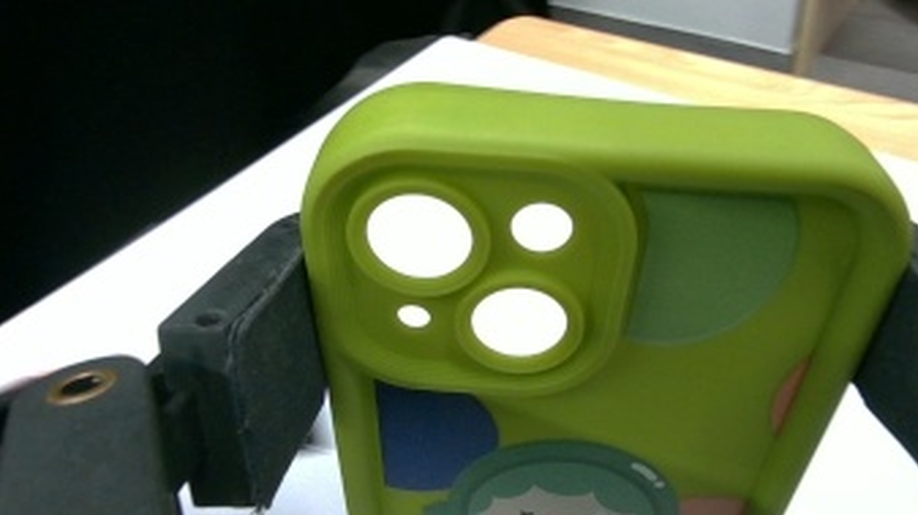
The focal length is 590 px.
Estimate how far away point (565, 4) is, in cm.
181.4
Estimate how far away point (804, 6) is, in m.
1.383
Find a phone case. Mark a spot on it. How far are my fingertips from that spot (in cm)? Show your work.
Where the fingertips would meet: at (576, 230), depth: about 11.2 cm
Phone case: at (606, 271), depth: about 7.4 cm
Forward = object depth - fingertip depth = 7.4 - 11.2 = -3.8 cm
Right of the fingertips: about 0.1 cm
Down from the fingertips: about 0.3 cm
Distance = sqrt(forward^2 + right^2 + down^2) = sqrt((-3.8)^2 + 0.1^2 + 0.3^2) = 3.8 cm
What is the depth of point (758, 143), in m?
0.069
